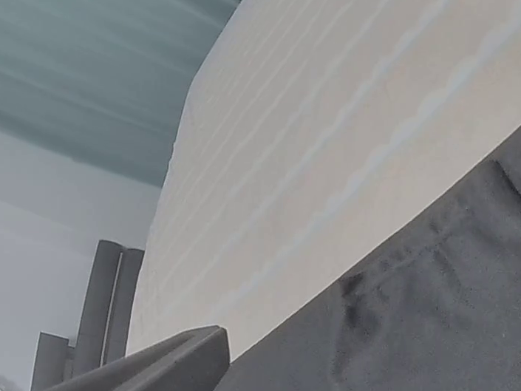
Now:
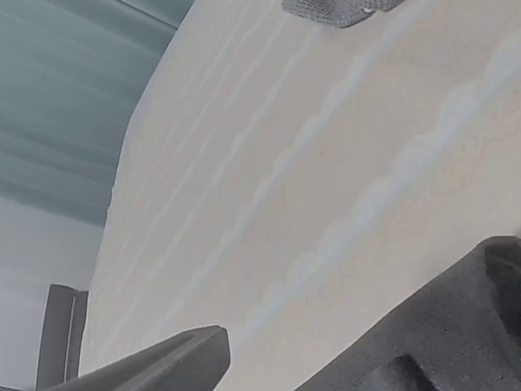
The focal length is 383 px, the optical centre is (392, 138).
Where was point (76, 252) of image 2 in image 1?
[129, 207]
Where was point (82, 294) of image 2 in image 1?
[131, 249]
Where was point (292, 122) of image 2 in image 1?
[389, 38]
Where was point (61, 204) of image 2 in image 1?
[115, 164]
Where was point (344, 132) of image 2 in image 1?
[438, 35]
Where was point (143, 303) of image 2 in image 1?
[224, 216]
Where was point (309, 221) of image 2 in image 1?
[409, 98]
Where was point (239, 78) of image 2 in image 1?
[330, 20]
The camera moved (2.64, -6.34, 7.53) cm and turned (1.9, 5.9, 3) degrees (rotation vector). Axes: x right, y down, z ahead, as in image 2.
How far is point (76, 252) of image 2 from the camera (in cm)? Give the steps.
In image 1: (129, 207)
Lens distortion: too large to triangulate
Depth by eye ≈ 188.8 cm
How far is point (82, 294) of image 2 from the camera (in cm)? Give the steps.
In image 1: (131, 249)
Lens distortion: too large to triangulate
Depth by eye ≈ 175.8 cm
